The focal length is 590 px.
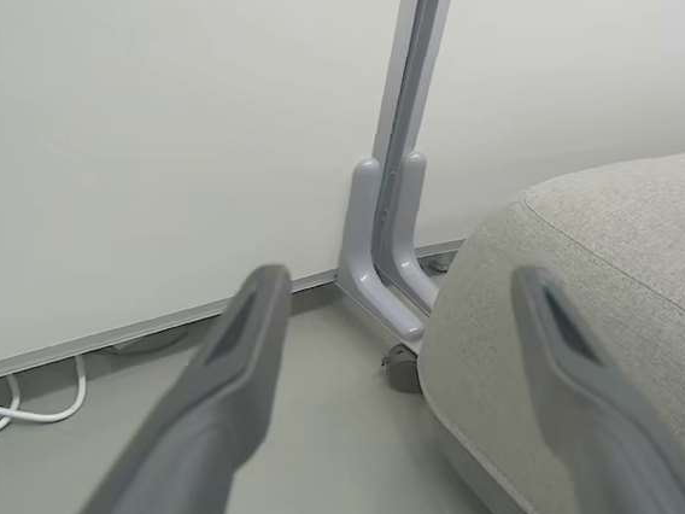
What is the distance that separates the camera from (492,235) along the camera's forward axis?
496 millimetres

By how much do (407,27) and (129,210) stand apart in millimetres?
358

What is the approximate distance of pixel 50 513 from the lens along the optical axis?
1.859ft

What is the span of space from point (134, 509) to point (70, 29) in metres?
0.504

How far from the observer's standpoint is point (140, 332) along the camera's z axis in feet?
2.234

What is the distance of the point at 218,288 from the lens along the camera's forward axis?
70.8 centimetres

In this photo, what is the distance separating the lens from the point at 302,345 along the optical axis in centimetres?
79.2

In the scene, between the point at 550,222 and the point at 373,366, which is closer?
the point at 550,222

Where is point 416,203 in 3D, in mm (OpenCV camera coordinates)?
(106, -75, 817)

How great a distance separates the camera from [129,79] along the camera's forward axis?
0.529m

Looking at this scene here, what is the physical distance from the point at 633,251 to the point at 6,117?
1.627ft

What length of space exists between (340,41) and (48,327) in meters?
0.410

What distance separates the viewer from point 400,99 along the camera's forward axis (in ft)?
2.365

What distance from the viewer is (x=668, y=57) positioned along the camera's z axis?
3.182ft

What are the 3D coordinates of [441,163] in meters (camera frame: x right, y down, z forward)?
(0.142, -0.132, 0.817)

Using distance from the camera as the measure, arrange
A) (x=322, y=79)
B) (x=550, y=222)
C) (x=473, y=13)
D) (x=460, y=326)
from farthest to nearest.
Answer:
1. (x=473, y=13)
2. (x=322, y=79)
3. (x=460, y=326)
4. (x=550, y=222)

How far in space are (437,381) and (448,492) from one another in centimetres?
15.5

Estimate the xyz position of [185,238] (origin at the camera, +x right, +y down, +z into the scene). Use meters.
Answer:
(-0.163, -0.020, 0.647)

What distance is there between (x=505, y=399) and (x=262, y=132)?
1.197 feet

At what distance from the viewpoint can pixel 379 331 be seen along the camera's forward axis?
2.752 ft

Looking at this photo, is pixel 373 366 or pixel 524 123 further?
pixel 524 123

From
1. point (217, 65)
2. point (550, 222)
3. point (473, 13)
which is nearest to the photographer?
point (550, 222)

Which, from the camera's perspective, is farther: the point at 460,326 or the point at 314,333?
the point at 314,333
